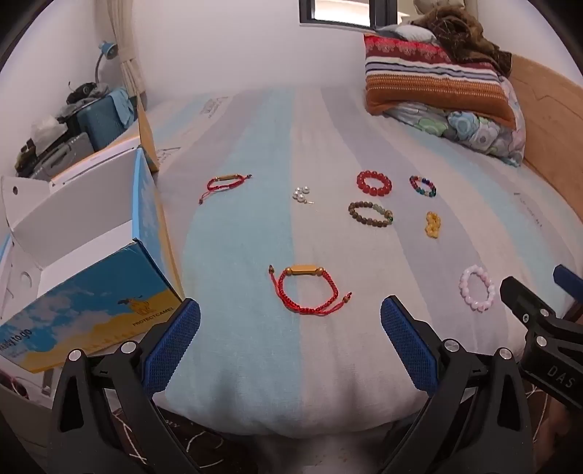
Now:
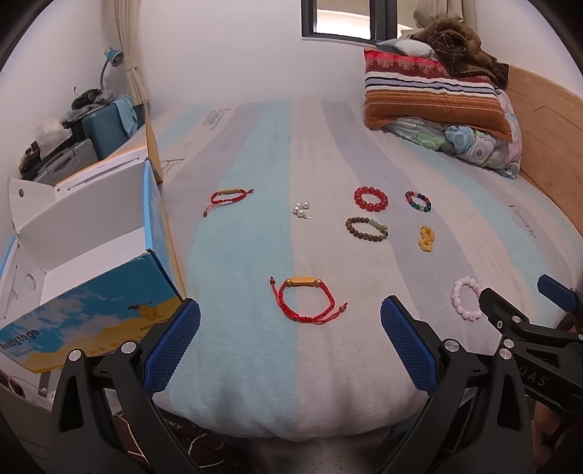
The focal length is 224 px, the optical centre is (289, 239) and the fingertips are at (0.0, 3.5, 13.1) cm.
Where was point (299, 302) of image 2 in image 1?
[300, 292]
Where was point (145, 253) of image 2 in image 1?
[131, 243]
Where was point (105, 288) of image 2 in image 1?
[93, 283]
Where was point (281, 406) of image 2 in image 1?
[282, 405]
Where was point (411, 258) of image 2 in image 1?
[417, 245]
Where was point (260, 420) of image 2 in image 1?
[261, 419]
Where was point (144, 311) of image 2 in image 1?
[135, 306]
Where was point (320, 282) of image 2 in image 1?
[322, 270]
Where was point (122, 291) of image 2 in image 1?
[111, 285]
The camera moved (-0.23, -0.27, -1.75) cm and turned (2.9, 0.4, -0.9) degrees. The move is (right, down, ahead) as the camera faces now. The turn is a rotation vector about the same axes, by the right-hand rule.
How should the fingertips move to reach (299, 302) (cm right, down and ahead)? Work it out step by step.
Same point in image 1: (300, 292)
Lens distortion: small
Without the rotation = (300, 292) rotated by (-2.9, -0.4, 0.9) degrees = (298, 304)
Parallax in y = 304 - 302 = 2 px, too small to triangulate
Estimated depth ≈ 25.1 cm
Right of the camera ≈ 1.2 cm
Down from the camera ≈ 7.2 cm
Offset = (right, down, depth) - fingertips = (1.2, 7.2, 25.1) - (0.0, 3.5, 13.1) = (1.2, 3.7, 12.0) cm
If I closed now, would that point be between the fingertips? no
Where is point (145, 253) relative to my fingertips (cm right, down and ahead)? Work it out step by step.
Same point in image 1: (131, 243)
Lens distortion: too large to triangulate
Estimated depth ≈ 15.2 cm
Right of the camera ≈ -11.5 cm
Down from the camera ≈ 1.1 cm
Offset = (right, down, depth) - fingertips = (-11.5, 1.1, 15.2) - (0.0, 3.5, 13.1) = (-11.5, -2.4, 2.1) cm
If I closed now, would that point be between the fingertips? no
